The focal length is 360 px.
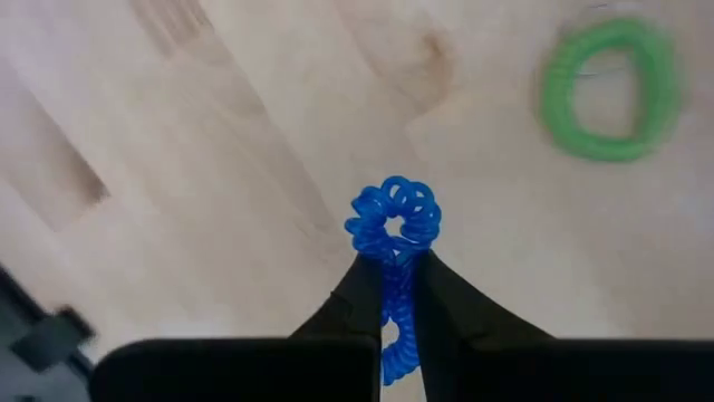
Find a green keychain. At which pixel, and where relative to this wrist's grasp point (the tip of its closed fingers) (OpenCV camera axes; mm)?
(608, 73), offset (82, -66, 22)

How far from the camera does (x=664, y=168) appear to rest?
0.139 m

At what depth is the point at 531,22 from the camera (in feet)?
0.424

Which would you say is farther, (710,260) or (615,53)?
(710,260)

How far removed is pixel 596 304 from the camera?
16.1 cm

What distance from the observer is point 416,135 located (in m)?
0.147

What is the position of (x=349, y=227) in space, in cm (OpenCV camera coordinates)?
(-0.2, 0.6, 9.5)

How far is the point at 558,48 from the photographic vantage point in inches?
5.14

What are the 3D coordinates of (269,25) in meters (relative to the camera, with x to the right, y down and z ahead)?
(-0.035, -0.070, 0.140)

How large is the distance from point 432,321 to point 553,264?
0.109 metres

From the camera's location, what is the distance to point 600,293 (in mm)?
159

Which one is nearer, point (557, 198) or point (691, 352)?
point (691, 352)

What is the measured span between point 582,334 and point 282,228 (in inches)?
5.87

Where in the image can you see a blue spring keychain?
(395, 218)

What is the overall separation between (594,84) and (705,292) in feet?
0.345

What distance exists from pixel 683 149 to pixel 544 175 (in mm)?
50

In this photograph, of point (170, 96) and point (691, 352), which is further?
point (170, 96)

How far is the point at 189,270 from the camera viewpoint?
181 mm

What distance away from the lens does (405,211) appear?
0.093 metres
